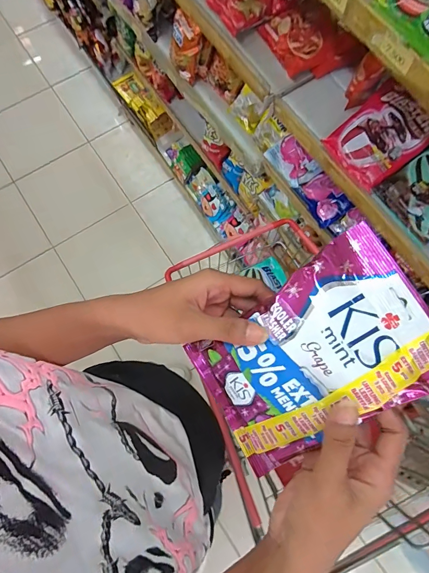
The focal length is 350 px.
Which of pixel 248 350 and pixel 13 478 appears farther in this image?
pixel 248 350

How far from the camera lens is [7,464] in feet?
0.731

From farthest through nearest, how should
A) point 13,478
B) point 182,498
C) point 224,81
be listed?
point 224,81, point 182,498, point 13,478

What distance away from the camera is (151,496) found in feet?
1.046

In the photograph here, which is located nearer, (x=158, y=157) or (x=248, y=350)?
(x=248, y=350)

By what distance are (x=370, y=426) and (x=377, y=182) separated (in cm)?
50.8

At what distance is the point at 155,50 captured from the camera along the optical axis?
1163mm

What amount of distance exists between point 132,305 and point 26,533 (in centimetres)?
17.0

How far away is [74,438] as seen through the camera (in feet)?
0.965

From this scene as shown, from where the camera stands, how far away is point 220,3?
29.34 inches

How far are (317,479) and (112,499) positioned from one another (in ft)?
0.550

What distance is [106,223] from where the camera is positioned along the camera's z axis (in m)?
1.611

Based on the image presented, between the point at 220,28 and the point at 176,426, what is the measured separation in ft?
2.540

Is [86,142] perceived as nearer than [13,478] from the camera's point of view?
No

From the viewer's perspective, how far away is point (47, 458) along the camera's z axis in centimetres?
25.9

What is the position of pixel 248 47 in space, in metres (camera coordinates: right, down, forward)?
(0.072, -0.491, 0.740)

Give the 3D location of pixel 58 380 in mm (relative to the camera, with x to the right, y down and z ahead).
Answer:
(-142, 87, 317)

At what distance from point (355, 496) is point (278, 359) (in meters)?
0.109

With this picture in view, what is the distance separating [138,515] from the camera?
0.926 feet

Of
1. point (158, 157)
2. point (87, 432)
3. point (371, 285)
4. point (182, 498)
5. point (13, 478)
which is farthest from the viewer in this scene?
point (158, 157)

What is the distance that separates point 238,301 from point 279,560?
0.665 feet

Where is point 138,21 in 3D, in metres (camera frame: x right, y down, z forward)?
(-0.220, -0.775, 1.063)

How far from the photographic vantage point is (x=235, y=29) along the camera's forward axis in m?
0.740
